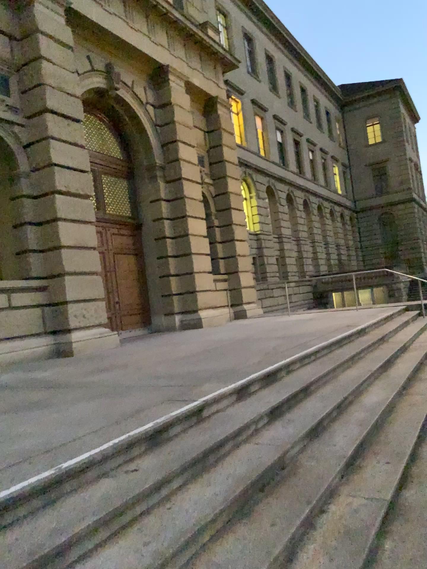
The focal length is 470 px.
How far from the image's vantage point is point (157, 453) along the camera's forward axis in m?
2.75

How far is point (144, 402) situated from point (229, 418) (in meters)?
0.68

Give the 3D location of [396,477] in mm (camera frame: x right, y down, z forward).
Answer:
(1244, 1355, 3213)

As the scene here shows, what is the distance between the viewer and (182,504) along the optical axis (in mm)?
2359

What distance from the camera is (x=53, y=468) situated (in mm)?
2307

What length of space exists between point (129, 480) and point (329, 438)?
1750mm

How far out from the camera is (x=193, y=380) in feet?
14.0

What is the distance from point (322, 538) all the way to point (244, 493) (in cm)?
47

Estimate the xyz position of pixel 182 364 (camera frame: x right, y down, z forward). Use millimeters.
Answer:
(-316, 904, 4965)

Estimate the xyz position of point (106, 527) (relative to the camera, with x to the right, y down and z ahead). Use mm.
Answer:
(-472, 1110, 2115)

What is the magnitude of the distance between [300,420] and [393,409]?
146 cm

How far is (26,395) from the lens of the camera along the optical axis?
14.3ft

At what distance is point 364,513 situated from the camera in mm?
2656

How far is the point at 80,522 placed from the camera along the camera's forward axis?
2029mm

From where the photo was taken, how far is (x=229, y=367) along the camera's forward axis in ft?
15.3

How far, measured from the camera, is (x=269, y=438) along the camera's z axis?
3287mm
